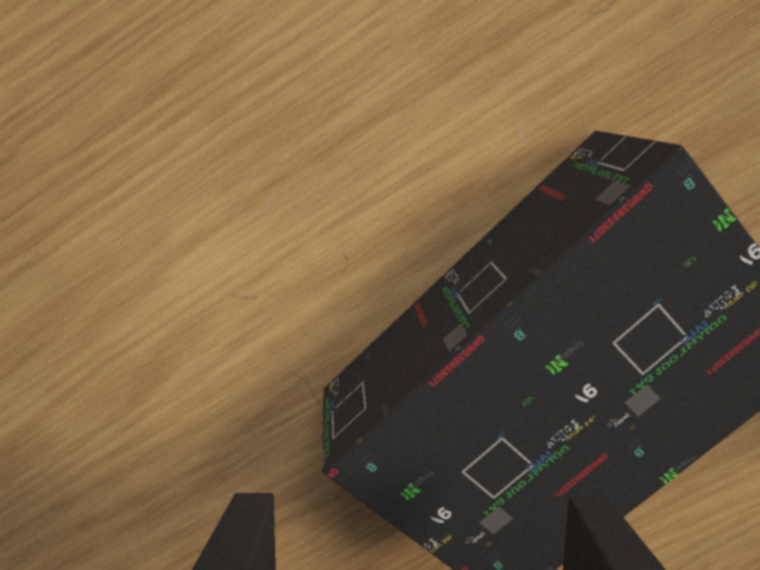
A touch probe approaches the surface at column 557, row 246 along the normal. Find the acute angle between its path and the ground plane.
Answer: Approximately 0°
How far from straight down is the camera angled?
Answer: Approximately 20°
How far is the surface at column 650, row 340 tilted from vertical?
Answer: Approximately 90°
